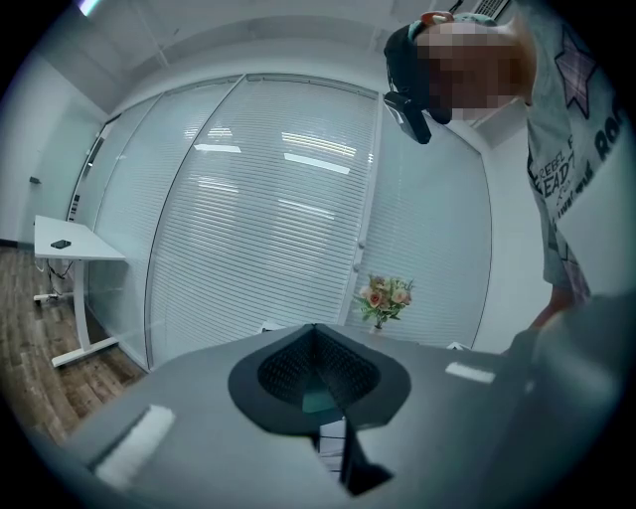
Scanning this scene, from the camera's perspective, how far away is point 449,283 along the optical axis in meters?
0.711

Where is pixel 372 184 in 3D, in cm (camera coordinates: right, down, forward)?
(28.3, -34.6, 70.1)

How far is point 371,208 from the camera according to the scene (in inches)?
27.09

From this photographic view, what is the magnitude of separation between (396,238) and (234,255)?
793 millimetres

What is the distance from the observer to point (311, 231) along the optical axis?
2.221 ft

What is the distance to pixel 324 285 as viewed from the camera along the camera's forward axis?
663mm

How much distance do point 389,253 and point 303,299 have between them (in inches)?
18.36

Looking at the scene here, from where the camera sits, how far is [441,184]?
0.757 meters

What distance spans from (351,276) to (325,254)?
15.5cm

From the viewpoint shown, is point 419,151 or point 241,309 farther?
point 419,151

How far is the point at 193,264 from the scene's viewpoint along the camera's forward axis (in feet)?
2.075

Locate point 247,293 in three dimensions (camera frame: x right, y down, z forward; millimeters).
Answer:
(-316, 192, 641)

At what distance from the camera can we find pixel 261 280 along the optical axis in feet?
2.128

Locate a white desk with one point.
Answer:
[71, 245]

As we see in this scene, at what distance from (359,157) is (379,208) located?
12.05 inches

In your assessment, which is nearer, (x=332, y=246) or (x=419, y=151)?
(x=332, y=246)

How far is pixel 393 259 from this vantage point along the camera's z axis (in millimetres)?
694
